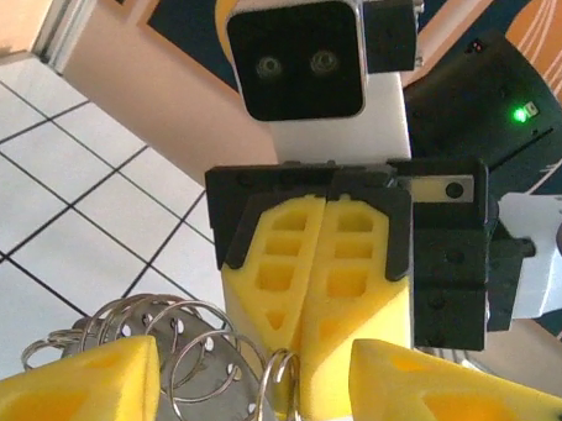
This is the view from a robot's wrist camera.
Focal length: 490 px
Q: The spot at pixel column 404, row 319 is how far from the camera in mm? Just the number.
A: 124
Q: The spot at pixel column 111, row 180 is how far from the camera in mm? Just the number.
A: 556
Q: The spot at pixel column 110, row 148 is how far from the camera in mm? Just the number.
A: 596
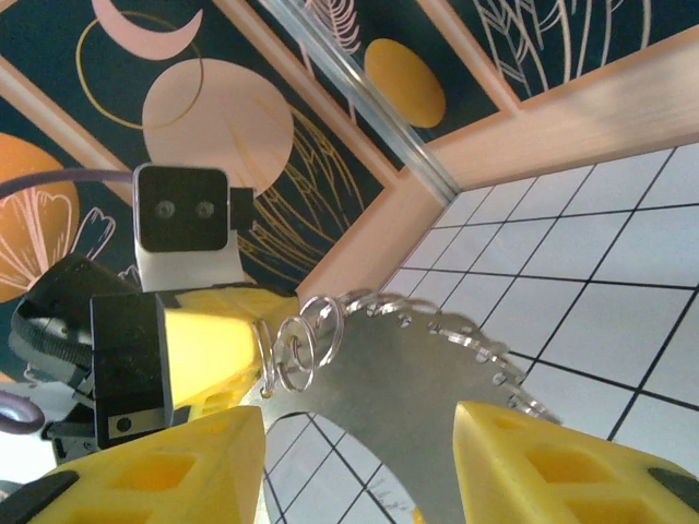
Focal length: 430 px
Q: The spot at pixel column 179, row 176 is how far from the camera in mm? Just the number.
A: 204
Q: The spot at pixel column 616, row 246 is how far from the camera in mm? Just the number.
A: 440
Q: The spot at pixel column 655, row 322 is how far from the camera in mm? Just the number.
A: 348
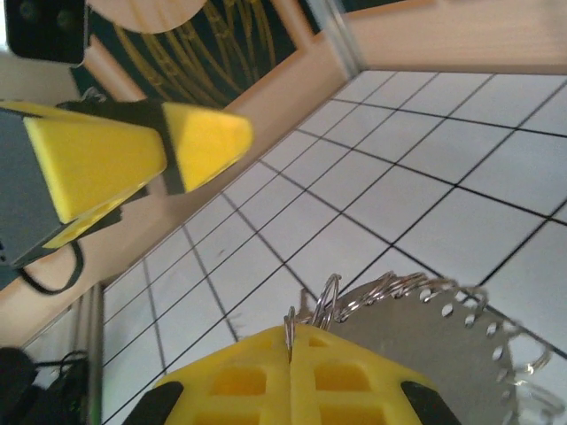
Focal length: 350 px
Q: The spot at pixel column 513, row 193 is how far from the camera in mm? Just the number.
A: 342
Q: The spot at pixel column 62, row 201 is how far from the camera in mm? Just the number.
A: 103
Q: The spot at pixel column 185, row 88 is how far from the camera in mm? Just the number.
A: 667
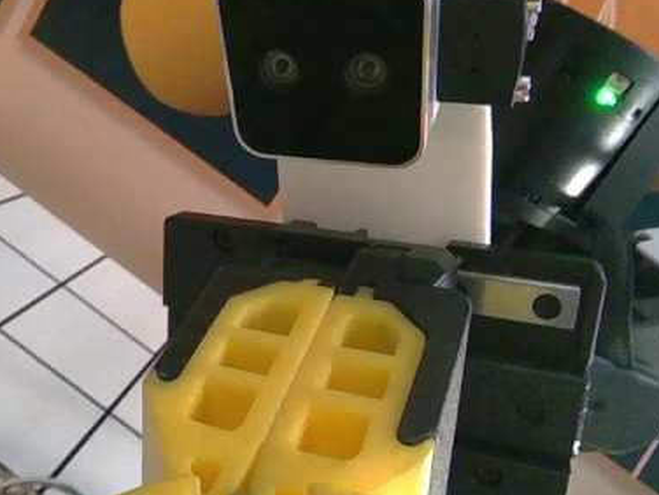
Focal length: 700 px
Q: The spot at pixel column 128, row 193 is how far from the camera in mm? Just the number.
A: 726
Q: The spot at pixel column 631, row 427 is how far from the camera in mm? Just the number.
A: 250
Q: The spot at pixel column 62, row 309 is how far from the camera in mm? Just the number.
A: 534
